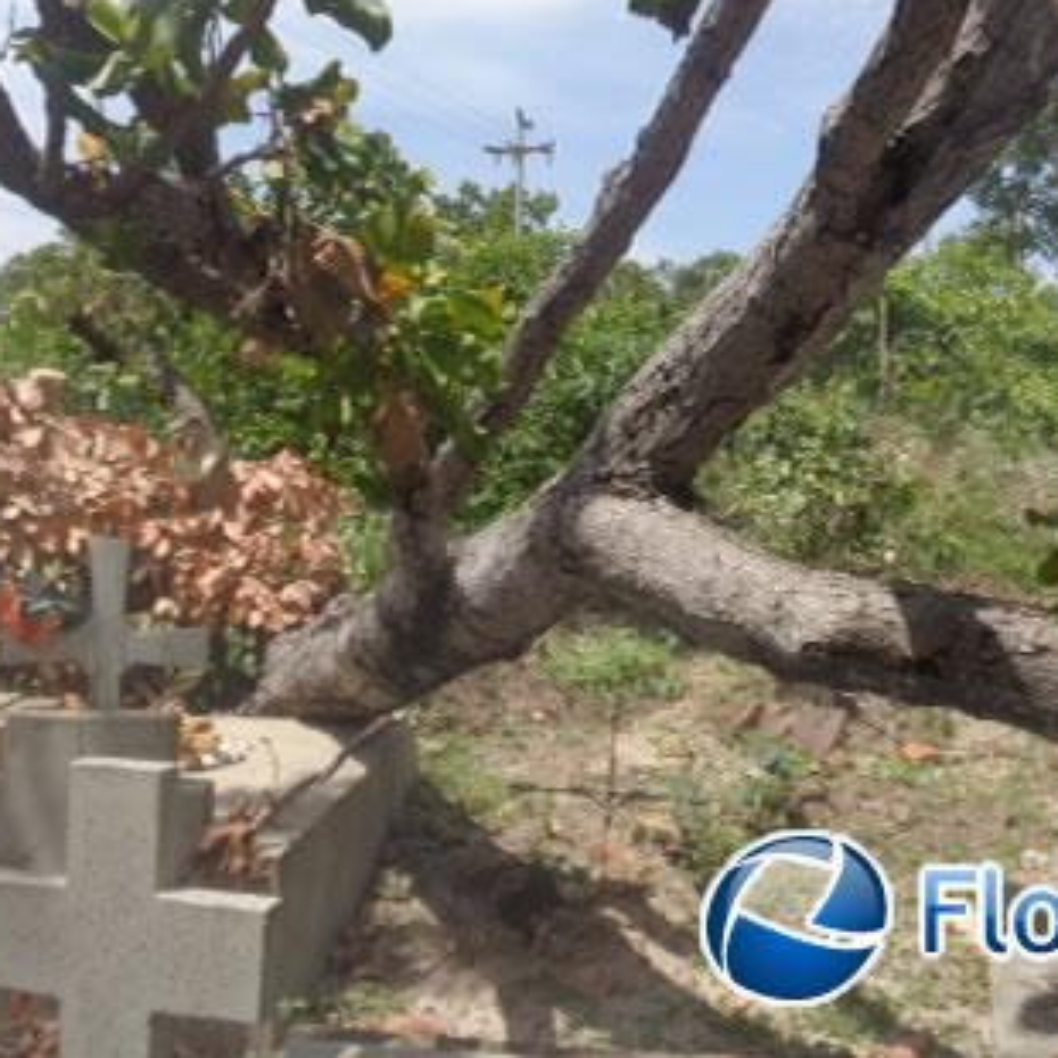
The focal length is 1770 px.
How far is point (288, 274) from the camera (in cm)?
381.3
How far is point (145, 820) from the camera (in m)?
2.594
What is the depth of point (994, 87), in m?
3.478
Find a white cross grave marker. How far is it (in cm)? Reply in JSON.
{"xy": [114, 633], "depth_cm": 310.5}
